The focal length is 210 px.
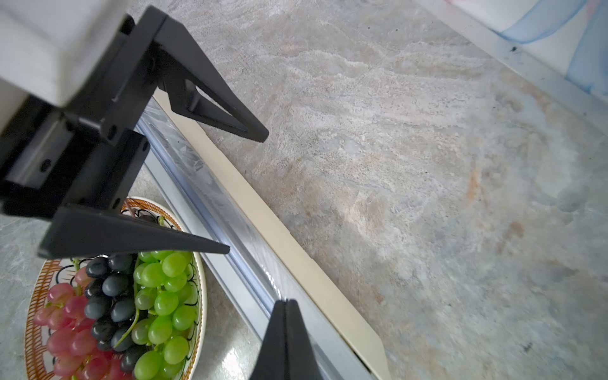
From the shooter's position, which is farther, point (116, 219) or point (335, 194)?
point (335, 194)

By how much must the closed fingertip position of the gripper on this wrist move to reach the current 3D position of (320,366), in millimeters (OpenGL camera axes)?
(15, -37, -18)

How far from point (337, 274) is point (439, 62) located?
224 mm

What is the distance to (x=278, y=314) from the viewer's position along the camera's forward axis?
8.2 cm

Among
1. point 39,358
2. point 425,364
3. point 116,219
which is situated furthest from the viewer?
point 39,358

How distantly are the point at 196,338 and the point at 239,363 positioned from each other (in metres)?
0.05

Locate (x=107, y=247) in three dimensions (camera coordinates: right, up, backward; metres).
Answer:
(-0.080, -0.023, -0.093)

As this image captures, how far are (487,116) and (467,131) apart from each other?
0.071 ft

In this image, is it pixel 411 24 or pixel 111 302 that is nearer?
pixel 111 302

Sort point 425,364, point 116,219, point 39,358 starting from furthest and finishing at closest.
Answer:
1. point 39,358
2. point 425,364
3. point 116,219

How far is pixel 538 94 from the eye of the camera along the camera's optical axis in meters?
0.19

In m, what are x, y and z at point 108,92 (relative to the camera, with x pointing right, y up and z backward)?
(-0.082, 0.041, -0.095)

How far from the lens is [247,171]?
23.9cm

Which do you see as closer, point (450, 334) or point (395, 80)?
point (450, 334)

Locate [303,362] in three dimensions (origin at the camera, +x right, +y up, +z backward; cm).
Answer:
(0.4, -4.6, -6.1)

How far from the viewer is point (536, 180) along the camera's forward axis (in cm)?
18.0

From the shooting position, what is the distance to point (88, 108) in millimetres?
91

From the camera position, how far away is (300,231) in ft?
0.70

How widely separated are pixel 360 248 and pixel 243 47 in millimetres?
269

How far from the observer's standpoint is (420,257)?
187 mm

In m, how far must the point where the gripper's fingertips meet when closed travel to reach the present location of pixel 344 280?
0.12

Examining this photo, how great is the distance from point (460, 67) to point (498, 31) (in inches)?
2.61

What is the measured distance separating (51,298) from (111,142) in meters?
0.21

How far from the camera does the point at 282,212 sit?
22.1 centimetres

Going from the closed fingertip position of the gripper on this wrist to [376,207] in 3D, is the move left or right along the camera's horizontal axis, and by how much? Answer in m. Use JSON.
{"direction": "right", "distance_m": 0.081}

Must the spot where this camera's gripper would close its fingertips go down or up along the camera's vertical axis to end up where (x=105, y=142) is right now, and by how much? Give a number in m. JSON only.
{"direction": "up", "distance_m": 0.072}

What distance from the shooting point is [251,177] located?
0.776 feet
